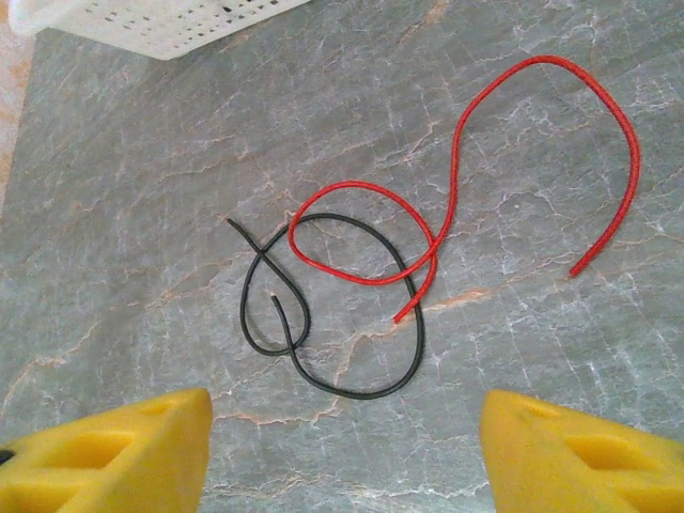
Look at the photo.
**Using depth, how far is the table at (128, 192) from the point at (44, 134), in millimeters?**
Around 207 mm.

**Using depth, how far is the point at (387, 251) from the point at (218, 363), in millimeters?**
Around 141 mm.

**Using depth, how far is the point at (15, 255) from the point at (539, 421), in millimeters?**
Around 561 mm.

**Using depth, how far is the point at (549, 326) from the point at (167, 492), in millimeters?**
Around 167 mm.

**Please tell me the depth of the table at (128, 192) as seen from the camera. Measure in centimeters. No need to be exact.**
Around 37 cm.

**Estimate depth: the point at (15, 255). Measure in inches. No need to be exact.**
Around 18 in.

